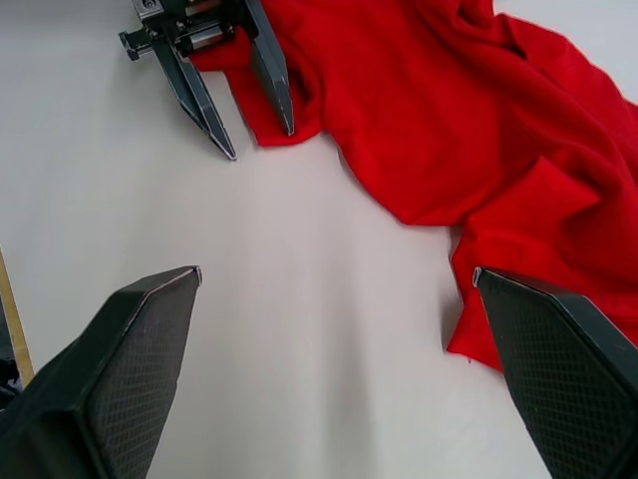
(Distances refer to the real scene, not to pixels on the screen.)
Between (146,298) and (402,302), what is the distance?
12.6cm

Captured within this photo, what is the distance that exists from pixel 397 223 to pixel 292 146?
7.3 centimetres

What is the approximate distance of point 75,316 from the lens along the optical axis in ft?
0.544

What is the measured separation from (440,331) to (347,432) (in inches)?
2.26

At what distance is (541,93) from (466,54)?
5.7 centimetres

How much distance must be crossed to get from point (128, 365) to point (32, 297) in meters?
0.140

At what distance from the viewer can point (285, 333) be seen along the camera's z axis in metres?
0.166

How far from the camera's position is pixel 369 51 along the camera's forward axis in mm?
260

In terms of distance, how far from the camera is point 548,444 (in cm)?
7.1

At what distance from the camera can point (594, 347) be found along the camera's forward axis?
0.061 m

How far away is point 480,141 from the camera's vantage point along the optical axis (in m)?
0.228

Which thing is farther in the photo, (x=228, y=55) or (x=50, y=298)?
(x=228, y=55)

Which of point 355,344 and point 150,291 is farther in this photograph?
point 355,344

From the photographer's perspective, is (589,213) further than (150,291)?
Yes

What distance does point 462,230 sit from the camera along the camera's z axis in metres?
0.193

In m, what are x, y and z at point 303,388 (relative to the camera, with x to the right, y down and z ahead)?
(-0.006, 0.061, 0.155)

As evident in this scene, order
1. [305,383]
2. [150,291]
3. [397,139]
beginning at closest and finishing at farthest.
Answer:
[150,291], [305,383], [397,139]

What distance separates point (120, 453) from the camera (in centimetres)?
6.1

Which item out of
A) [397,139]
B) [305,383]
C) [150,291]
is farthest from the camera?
[397,139]

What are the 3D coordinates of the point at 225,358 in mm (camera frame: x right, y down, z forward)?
(-39, 50, 160)

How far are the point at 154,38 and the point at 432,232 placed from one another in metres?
0.179

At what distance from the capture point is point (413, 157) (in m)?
0.220

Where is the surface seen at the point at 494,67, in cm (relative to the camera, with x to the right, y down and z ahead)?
(11.2, -10.8, 24.7)
